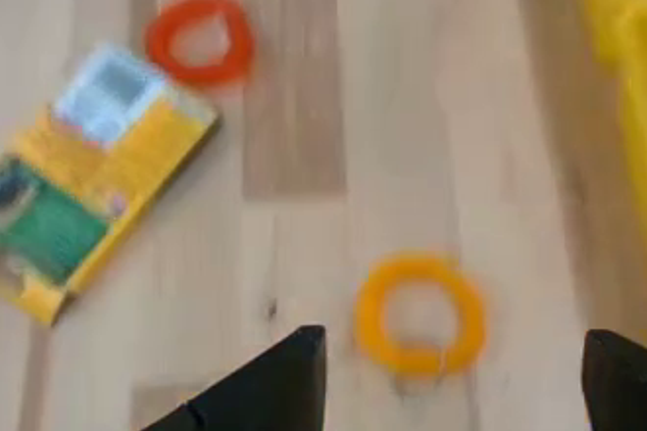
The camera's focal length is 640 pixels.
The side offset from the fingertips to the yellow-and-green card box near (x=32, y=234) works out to one hundred sixty-one millimetres to the left.
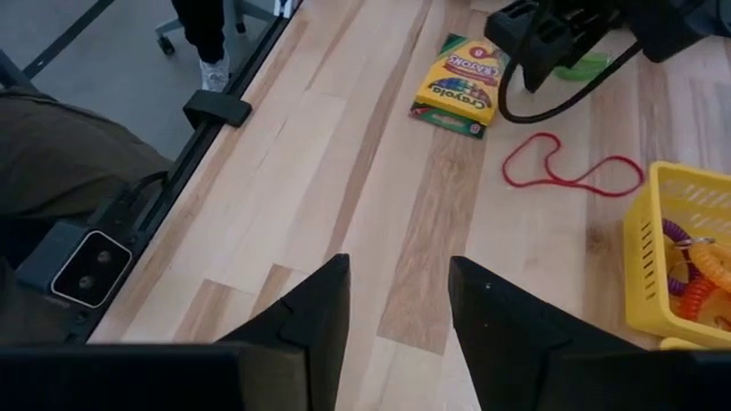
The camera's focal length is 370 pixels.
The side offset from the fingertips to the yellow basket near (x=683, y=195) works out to two hundred fourteen millimetres to the right.
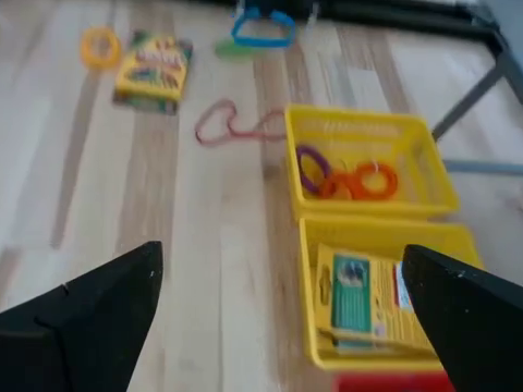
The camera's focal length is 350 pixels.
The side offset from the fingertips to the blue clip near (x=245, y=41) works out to twenty millimetres to the left.
